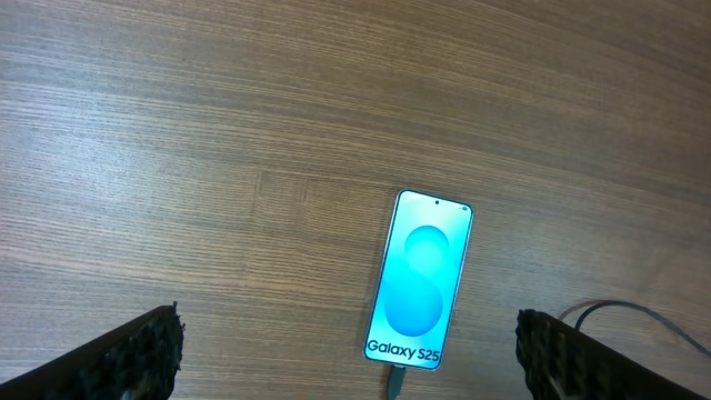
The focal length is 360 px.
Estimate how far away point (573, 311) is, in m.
0.34
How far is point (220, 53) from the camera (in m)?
0.29
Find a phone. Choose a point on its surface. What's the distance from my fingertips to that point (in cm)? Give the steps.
Where the fingertips would meet: pixel (352, 328), depth ≈ 9.5 cm
Phone: pixel (433, 220), depth ≈ 31.0 cm
Ahead = object depth − fingertip depth = 31.0 − 9.5 = 21.5 cm
Right of the fingertips ≈ 6.8 cm
Down from the fingertips ≈ -1.7 cm
Distance = √(ahead² + right² + down²) = √(21.5² + 6.8² + (-1.7)²) = 22.6 cm
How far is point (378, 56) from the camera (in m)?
0.31
